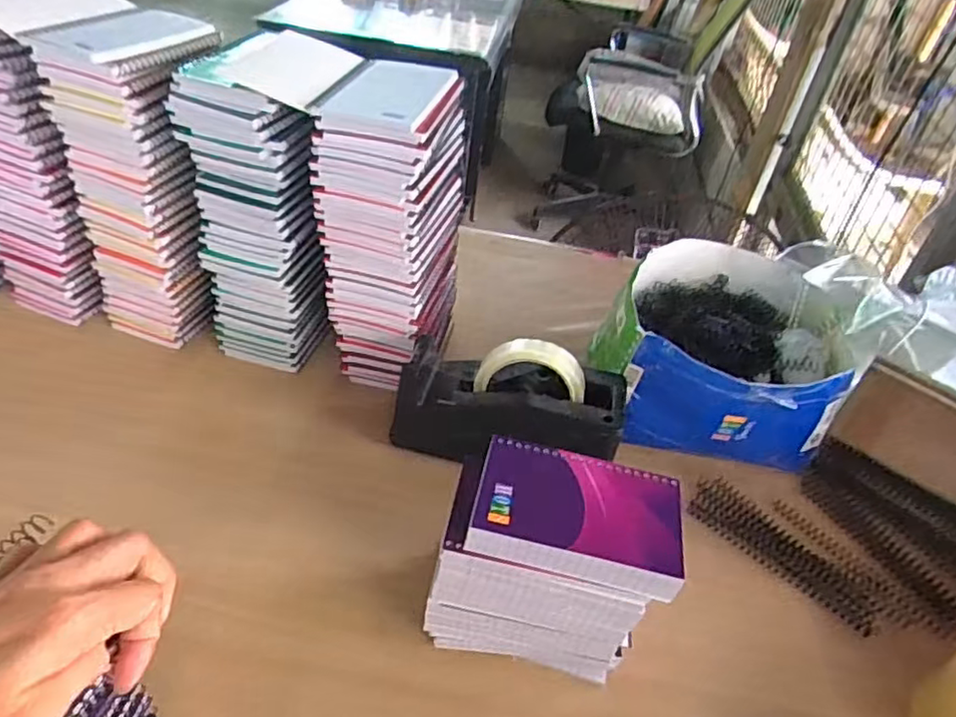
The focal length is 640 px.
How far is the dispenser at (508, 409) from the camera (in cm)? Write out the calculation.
Endpoints: (397, 390), (620, 433)
Actual size ~ 20.1 cm
Size in pixels = sqrt((620 - 397)**2 + (433 - 390)**2) = 227 px
Depth = focal length * actual size / size in pixels = 640 * 20.1 / 227 = 56.7 cm
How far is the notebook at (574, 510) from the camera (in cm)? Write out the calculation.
Endpoints: (475, 497), (684, 553)
Actual size ~ 13.8 cm
Size in pixels = sqrt((684 - 475)**2 + (553 - 497)**2) = 216 px
Depth = focal length * actual size / size in pixels = 640 * 13.8 / 216 = 40.9 cm
